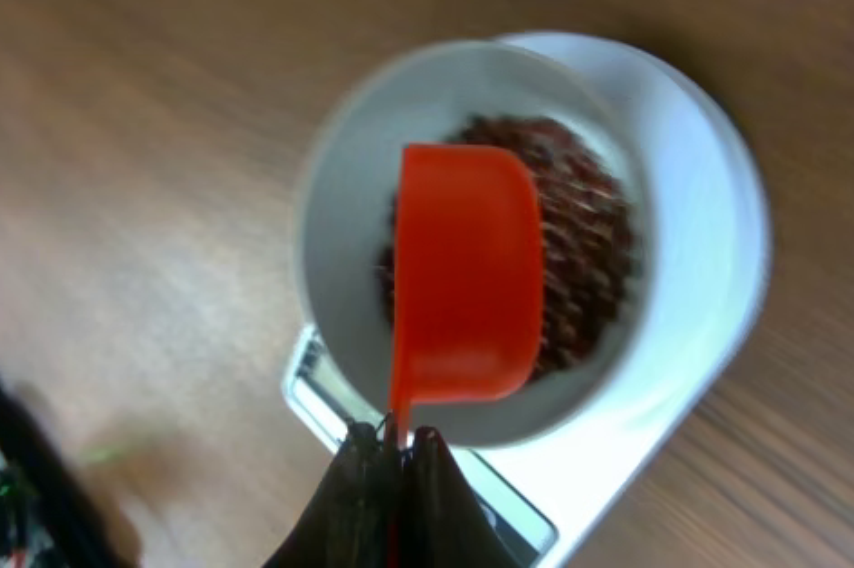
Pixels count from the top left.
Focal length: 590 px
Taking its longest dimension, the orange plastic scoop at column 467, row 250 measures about 5.9 cm.
